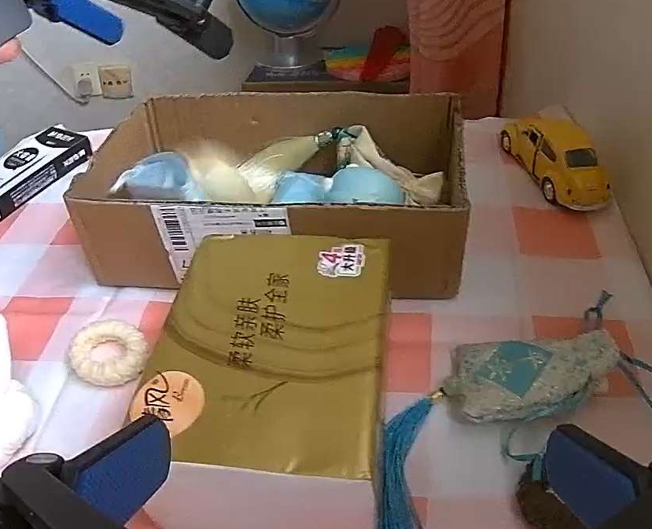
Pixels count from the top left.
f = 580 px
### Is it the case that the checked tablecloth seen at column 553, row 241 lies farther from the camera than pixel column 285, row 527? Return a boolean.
True

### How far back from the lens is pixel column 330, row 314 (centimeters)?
23.8cm.

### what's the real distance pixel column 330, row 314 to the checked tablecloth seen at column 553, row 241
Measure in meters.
0.195m.

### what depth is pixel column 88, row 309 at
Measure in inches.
13.6in.

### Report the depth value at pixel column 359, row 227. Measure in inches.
11.7in.

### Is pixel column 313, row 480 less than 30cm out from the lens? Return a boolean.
True

